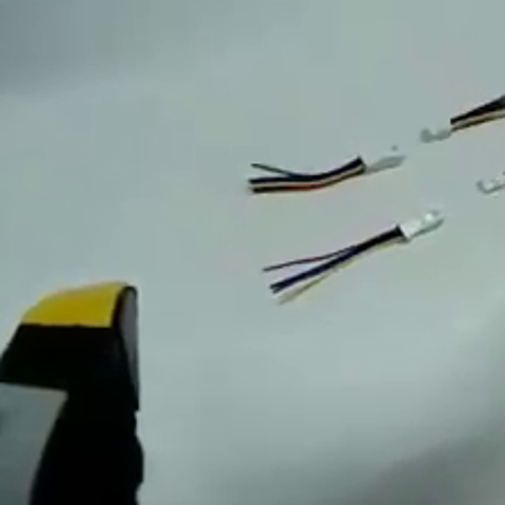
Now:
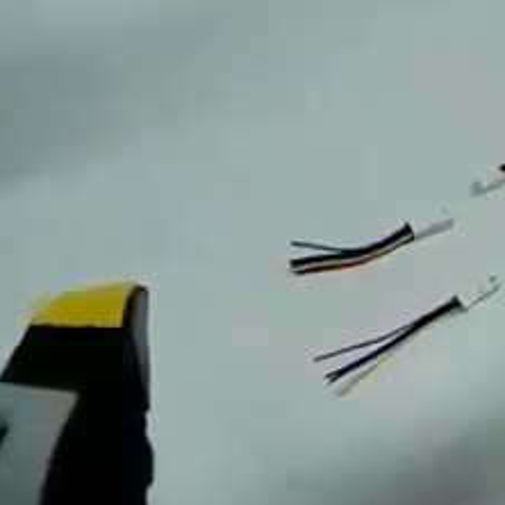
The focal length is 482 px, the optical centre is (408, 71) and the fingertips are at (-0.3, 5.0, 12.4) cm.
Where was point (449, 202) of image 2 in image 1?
[400, 142]
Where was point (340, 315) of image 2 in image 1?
[288, 231]
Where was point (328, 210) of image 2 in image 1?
[288, 140]
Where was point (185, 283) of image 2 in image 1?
[147, 200]
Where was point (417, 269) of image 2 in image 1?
[364, 198]
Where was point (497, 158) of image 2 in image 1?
[448, 112]
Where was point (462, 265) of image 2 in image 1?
[407, 199]
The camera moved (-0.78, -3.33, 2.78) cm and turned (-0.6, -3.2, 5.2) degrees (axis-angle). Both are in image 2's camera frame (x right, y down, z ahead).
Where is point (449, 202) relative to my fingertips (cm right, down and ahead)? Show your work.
Same point in image 1: (400, 142)
Lens distortion: small
Corrected for the turn = (400, 142) rotated by (0.6, 3.2, -5.2) degrees = (433, 136)
Parallax in y = 136 - 202 = -66 px
Pixels from centre = 136 - 71 = 65 px
Depth = (focal length * move down - pixels from centre * move ahead) / parallax = (482 * (-3.33) - 65 * 2.78) / (-66) = (-1605.06 - 180.7) / (-66) = -1785.76 / (-66) = 27.1 cm
Right of the camera: about 2.4 cm
Down from the camera: about 7.6 cm
From the fingertips = (right, down, depth) - fingertips = (2.4, 7.6, 27.1) - (-0.3, 5.0, 12.4) = (2.7, 2.6, 14.7) cm
Between the fingers? no
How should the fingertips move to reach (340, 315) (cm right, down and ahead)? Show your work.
Same point in image 1: (288, 231)
Lens distortion: too large to triangulate
Depth: about 21.4 cm
Right of the camera: about -3.4 cm
Down from the camera: about 12.0 cm
From the fingertips = (right, down, depth) - fingertips = (-3.4, 12.0, 21.4) - (-0.3, 5.0, 12.4) = (-3.1, 7.0, 9.0) cm
Between the fingers? no
